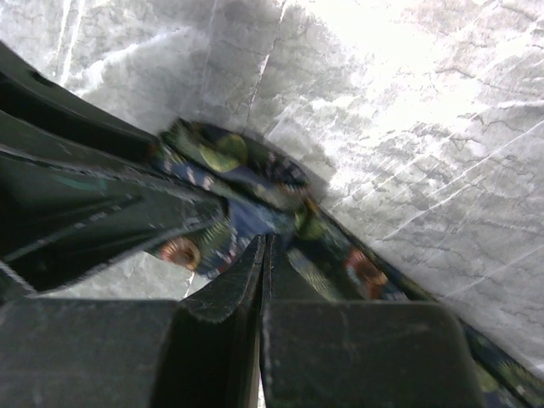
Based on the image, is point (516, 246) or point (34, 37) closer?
point (516, 246)

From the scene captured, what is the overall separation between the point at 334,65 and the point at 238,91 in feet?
0.162

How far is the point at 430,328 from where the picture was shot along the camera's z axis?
0.105 ft

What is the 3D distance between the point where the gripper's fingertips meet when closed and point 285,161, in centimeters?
3.8

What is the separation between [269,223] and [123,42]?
5.58 inches

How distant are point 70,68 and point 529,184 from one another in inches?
10.34

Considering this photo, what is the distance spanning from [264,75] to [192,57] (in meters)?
0.044

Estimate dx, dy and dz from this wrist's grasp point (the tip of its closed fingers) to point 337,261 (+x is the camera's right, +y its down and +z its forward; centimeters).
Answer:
(3.2, 0.8, 0.0)

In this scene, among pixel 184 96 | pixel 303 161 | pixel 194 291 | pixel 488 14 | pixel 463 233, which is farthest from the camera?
pixel 194 291

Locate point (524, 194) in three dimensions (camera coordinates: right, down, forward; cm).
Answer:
(8.8, -0.3, 11.7)

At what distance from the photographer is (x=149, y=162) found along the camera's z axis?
136 mm

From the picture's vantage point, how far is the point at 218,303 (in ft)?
0.248

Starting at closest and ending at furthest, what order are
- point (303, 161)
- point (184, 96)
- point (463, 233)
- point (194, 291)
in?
1. point (463, 233)
2. point (303, 161)
3. point (184, 96)
4. point (194, 291)

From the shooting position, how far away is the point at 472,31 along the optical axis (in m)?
0.113

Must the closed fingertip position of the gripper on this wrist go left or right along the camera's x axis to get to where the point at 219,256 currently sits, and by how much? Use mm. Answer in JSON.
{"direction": "left", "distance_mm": 22}

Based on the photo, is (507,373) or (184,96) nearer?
(507,373)

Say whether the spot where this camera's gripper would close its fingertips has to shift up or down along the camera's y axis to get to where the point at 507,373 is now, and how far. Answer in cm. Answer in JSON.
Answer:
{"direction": "down", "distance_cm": 5.0}

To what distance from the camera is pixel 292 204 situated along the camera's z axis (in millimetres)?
141

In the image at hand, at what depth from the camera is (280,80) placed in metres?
0.151

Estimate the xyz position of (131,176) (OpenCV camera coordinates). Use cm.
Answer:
(-5.4, -0.9, 12.2)

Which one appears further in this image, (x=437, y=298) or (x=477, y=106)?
(x=437, y=298)

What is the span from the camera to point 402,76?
12.7cm

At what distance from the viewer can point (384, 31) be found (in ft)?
0.412

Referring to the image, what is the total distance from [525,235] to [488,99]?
5.1 centimetres

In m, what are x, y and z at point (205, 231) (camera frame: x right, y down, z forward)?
(-0.033, 0.013, 0.150)

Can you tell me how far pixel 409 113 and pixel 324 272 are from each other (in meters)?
0.076

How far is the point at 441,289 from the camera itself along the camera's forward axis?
0.140 meters
